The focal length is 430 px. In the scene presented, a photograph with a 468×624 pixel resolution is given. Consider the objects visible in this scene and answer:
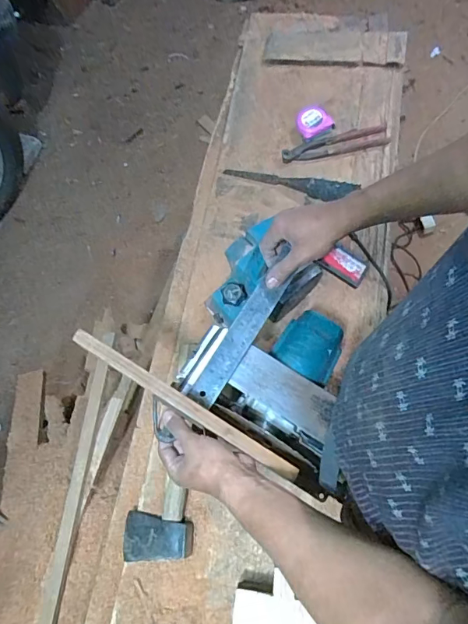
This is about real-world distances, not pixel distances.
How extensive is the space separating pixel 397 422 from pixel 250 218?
65.4 cm

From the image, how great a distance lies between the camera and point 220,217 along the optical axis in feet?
3.030

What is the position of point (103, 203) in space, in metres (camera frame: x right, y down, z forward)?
(-0.599, -0.498, 1.995)

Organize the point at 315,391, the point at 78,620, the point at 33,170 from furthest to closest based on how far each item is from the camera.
the point at 33,170 → the point at 78,620 → the point at 315,391

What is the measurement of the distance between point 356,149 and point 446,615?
0.851 m

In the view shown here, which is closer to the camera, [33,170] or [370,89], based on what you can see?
[370,89]

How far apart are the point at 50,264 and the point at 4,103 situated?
30.08 inches

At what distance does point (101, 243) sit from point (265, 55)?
111.8cm

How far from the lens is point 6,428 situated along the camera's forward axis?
1590 millimetres

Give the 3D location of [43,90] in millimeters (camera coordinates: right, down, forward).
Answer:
(-976, -1133, 2232)

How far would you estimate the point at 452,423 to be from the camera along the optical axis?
0.266 metres

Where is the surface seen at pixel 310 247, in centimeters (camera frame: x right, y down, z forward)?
(10.0, -8.4, 56.9)

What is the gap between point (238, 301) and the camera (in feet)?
2.505

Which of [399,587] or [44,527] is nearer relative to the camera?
[399,587]

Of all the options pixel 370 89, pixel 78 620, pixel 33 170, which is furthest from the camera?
pixel 33 170

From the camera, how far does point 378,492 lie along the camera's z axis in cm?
36.6

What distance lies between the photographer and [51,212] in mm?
1962

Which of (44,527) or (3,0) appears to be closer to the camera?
(44,527)

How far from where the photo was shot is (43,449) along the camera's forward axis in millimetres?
998

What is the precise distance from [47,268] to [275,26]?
4.319 feet

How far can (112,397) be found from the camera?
872mm

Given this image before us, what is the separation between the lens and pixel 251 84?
1.033m

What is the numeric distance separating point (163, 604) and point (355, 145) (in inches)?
36.38
